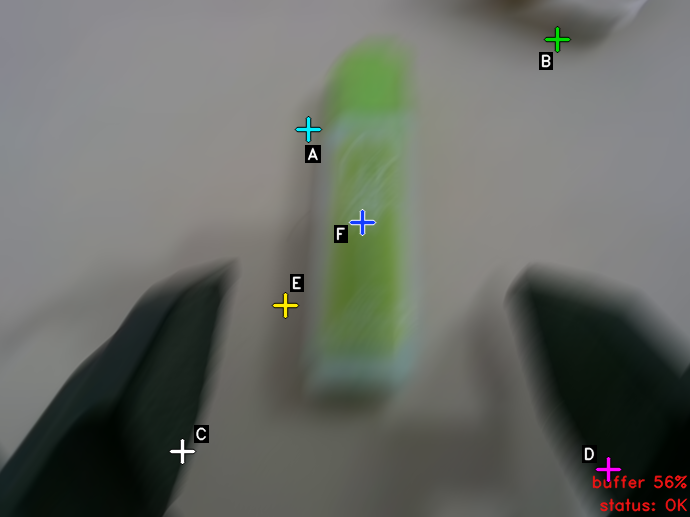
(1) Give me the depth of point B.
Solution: about 153 mm
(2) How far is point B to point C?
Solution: about 175 mm
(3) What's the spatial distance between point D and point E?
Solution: about 77 mm
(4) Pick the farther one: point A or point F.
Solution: point A
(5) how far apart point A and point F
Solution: about 54 mm
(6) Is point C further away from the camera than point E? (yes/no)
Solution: no
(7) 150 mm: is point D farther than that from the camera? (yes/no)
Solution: no
